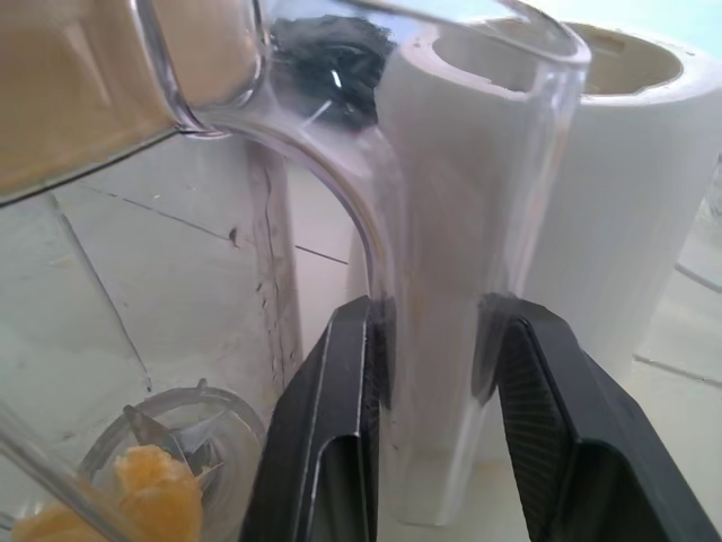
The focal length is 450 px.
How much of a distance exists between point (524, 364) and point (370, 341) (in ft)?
0.083

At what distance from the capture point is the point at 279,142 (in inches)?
3.07

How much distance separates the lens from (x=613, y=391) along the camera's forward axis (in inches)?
2.57

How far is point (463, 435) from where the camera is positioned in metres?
0.094

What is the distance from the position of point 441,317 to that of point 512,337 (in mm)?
13

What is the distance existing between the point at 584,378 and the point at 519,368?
1.1 centimetres

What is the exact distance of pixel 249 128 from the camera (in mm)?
77

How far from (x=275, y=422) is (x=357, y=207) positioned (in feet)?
0.121

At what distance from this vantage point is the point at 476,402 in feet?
0.282

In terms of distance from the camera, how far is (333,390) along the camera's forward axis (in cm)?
6.5

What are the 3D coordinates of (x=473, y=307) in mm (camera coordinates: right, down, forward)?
(19, 6, 72)

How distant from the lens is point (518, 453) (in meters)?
0.073

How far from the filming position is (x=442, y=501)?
0.110 m

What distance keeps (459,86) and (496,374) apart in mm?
50

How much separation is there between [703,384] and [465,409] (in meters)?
0.200

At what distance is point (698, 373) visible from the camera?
0.222 metres

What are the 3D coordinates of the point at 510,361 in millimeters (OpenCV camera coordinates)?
(27, 16, 77)

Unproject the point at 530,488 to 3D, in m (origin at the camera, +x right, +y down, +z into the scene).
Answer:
(0.027, 0.033, 0.067)
